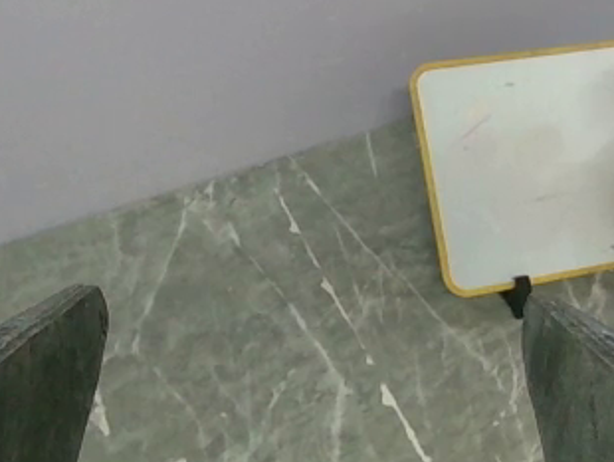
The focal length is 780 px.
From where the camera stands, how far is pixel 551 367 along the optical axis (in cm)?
13.5

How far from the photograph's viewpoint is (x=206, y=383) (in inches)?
25.89

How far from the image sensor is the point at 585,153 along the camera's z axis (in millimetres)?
716

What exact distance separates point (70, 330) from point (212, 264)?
602 millimetres

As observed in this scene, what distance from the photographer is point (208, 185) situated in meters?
0.788

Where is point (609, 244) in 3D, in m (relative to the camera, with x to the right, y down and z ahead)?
(0.280, 0.013, 0.715)

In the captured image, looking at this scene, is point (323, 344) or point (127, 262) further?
point (127, 262)

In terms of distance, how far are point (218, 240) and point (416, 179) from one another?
0.215 metres

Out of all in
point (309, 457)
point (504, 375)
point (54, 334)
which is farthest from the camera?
point (504, 375)

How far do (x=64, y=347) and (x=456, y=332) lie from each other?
1.963 feet

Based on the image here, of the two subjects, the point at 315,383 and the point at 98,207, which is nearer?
the point at 315,383

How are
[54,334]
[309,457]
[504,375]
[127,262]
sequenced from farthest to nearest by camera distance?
[127,262] > [504,375] > [309,457] > [54,334]

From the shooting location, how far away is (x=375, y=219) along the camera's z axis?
769 mm

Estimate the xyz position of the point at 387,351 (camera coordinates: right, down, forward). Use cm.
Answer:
(7.0, 10.5, 68.0)

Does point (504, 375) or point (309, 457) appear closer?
point (309, 457)

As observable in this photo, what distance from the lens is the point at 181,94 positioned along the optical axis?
0.692 metres

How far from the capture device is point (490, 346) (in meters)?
0.687

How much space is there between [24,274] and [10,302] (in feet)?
0.100

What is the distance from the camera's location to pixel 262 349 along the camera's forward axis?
0.677 metres

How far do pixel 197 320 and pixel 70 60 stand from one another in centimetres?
24.6

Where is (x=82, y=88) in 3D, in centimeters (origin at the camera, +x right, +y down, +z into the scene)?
(-18.6, -11.8, 64.1)

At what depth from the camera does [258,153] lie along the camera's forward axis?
31.20 inches

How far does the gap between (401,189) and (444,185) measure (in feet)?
0.355
